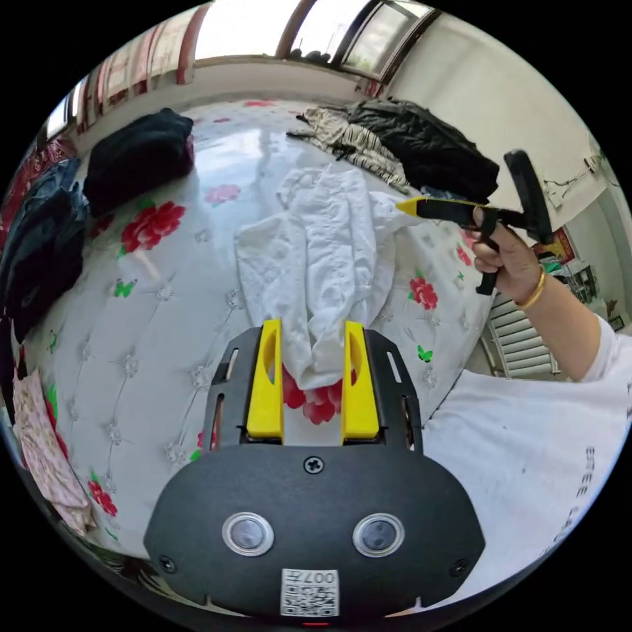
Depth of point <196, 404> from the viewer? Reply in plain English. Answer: The depth is 20.3 cm.
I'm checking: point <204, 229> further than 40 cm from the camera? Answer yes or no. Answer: no
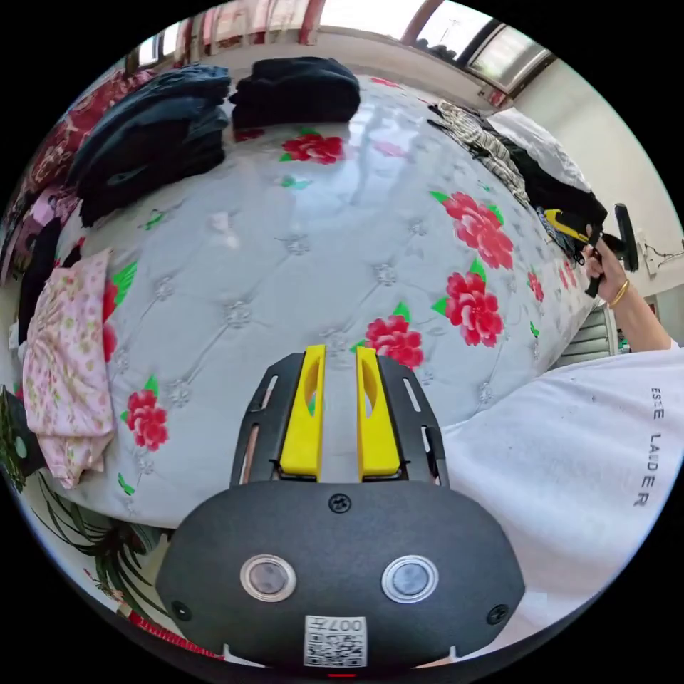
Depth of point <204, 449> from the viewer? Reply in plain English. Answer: The depth is 19.2 cm.
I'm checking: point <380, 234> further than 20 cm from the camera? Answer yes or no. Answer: yes
